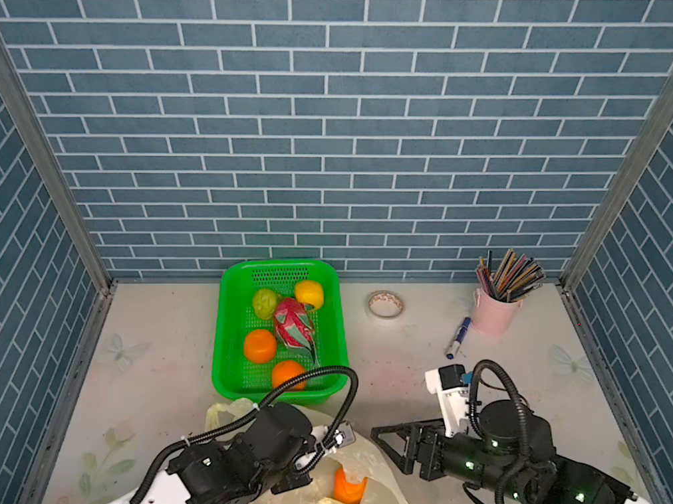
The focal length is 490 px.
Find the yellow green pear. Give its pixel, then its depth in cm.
(265, 302), 110.9 cm
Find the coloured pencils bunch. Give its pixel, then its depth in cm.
(510, 280), 107.6 cm
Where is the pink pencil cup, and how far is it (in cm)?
(491, 317), 110.6 cm
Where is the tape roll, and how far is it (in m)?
(384, 305), 1.188 m
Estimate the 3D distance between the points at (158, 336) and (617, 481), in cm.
92.6
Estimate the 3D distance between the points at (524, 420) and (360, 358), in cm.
60.2
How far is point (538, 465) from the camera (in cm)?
51.2
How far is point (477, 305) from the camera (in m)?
1.09
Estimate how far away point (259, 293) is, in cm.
111.9
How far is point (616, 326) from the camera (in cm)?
109.8
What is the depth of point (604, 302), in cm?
114.4
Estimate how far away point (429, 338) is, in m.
1.12
